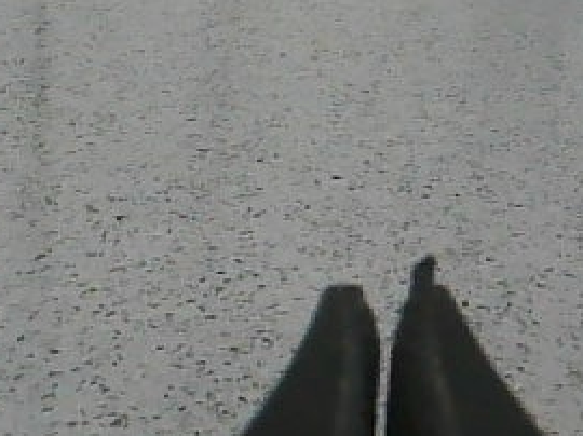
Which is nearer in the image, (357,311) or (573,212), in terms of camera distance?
(357,311)

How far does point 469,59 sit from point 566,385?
0.735 ft

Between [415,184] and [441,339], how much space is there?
26.2 centimetres

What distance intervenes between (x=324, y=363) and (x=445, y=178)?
0.273 meters

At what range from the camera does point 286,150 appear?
1.238 feet

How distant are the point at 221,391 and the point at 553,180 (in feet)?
0.513

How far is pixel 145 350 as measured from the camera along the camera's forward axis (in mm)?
277

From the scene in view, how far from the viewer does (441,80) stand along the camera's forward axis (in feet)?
1.442

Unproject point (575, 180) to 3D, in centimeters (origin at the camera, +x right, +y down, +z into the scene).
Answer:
(9.9, -1.2, 36.6)

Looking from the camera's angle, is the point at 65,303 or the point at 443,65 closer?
the point at 65,303

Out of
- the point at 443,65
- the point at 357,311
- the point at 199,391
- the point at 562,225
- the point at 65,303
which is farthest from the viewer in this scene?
the point at 443,65

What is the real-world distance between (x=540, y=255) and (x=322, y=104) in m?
0.125

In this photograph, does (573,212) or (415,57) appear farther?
(415,57)

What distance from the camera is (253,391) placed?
26.5 centimetres

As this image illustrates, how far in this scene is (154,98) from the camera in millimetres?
412

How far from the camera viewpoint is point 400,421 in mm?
100

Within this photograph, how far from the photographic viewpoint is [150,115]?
39.8 centimetres

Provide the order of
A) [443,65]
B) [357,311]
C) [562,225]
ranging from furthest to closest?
[443,65]
[562,225]
[357,311]

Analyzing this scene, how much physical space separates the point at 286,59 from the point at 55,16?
4.44 inches

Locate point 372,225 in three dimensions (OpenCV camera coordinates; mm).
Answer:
(25, 2, 333)

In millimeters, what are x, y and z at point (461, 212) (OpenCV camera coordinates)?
(54, -1, 342)

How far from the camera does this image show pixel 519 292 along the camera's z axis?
0.304 meters

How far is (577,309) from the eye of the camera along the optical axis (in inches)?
11.71
